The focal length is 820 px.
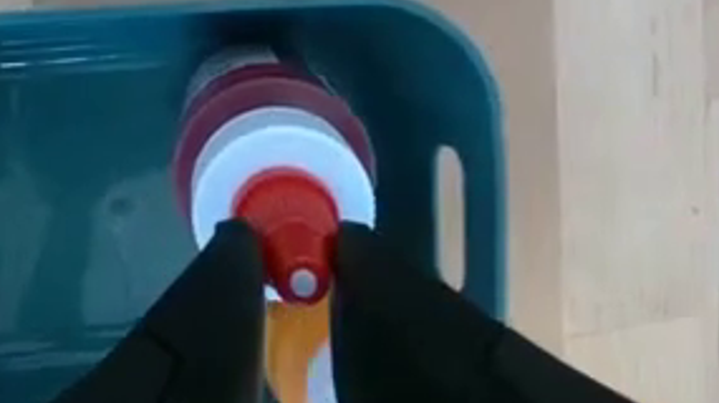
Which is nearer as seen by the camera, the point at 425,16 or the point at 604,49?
the point at 425,16

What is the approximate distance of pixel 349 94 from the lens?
218 mm

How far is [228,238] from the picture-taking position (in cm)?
9.9

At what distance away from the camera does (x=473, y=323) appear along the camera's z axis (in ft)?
0.26

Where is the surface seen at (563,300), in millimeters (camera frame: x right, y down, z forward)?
(59, 29, 260)

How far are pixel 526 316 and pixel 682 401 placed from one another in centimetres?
6.3

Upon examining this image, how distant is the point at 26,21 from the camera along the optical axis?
137mm

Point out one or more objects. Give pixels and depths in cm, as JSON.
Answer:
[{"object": "red-capped sauce bottle", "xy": [281, 164], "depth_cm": 12.1}]

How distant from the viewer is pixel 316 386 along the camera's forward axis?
5.54 inches

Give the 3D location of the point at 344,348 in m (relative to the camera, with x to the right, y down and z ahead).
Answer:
(-0.002, 0.017, 0.096)

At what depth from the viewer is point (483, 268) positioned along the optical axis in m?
0.19

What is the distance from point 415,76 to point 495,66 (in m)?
0.06

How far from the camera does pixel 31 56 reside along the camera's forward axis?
190 millimetres

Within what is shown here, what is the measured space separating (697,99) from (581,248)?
0.06m

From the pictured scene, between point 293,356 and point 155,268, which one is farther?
point 155,268

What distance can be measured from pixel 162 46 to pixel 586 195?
132 millimetres

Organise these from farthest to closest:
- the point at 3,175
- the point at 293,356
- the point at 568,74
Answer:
1. the point at 568,74
2. the point at 3,175
3. the point at 293,356

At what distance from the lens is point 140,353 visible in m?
0.07
